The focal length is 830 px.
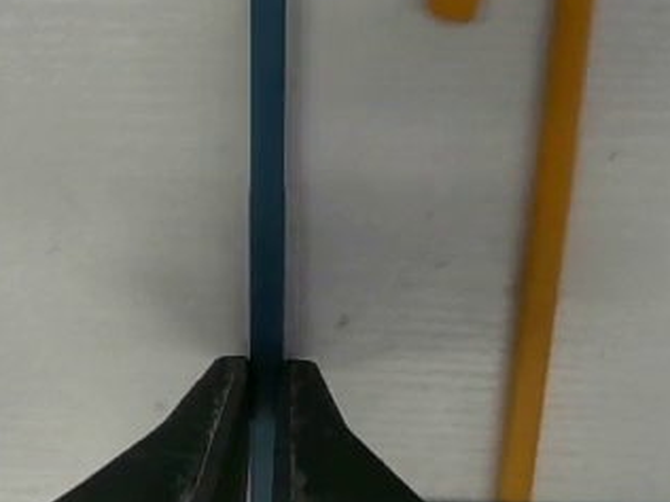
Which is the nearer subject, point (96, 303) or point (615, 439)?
point (96, 303)

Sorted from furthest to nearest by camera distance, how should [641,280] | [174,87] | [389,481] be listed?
1. [641,280]
2. [174,87]
3. [389,481]

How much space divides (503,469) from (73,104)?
0.355 ft

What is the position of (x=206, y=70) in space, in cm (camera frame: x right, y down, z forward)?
(-2.0, -2.7, 12.6)

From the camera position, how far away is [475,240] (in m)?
0.143

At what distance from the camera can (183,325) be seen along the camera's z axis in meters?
0.148

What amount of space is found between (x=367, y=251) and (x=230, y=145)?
0.030 m

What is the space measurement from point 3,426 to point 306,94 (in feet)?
0.292

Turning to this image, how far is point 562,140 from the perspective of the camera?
13.3 centimetres

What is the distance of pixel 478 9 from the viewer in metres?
0.124

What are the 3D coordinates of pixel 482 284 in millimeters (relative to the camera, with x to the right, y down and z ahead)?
(26, 6, 147)

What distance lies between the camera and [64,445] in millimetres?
161

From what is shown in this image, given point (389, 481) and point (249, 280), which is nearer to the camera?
point (389, 481)

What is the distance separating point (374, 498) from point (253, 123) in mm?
67

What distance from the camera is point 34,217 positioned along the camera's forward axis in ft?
0.446

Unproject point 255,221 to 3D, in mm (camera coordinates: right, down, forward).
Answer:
(-13, -5, 138)

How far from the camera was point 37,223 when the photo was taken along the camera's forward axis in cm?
13.7

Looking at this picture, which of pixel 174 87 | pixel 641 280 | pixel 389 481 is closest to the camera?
pixel 389 481

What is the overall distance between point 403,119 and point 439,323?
3.9 centimetres

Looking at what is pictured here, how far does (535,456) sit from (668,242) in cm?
5.0

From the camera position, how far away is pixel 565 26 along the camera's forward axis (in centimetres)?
12.4

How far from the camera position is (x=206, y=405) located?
0.119 meters

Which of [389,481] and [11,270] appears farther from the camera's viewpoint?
[11,270]
